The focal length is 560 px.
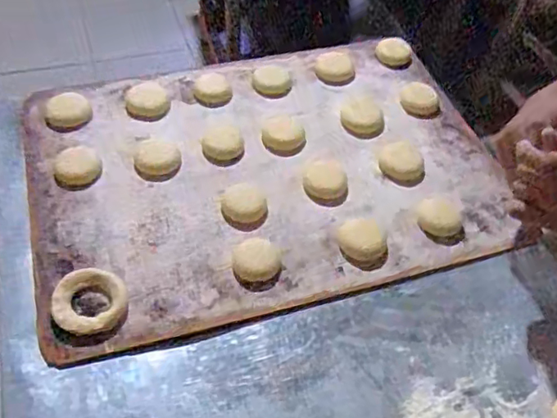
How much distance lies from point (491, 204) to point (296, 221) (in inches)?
10.08

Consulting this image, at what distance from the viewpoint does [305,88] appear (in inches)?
32.02

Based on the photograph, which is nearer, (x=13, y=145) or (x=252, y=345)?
(x=252, y=345)

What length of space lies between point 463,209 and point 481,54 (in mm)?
542

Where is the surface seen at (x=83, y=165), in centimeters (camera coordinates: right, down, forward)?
(-24.8, -5.6, 71.2)

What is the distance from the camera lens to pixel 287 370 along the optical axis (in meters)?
0.57

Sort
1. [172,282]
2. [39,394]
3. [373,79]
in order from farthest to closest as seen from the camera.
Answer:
[373,79]
[172,282]
[39,394]

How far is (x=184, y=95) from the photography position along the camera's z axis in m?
0.80

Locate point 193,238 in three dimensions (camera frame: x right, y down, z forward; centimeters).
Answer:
(-9.8, 3.4, 64.6)

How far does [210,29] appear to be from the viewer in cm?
157.0

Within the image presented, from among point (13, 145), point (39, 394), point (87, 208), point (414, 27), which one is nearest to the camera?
point (39, 394)

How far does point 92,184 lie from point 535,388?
0.55 meters

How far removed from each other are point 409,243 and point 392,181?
0.310 ft

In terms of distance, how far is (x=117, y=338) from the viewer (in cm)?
56.7

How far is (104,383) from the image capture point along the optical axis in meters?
0.54

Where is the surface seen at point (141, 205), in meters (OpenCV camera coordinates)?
(-0.165, -0.004, 0.669)

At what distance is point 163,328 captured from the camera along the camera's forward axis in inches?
22.81

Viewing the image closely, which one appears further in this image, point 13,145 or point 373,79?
point 373,79

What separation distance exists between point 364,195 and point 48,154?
0.41 meters

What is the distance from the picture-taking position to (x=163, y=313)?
0.59 m

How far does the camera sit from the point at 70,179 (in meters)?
0.70

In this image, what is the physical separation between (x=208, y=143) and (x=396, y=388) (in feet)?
1.25

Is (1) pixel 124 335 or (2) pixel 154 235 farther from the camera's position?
(2) pixel 154 235
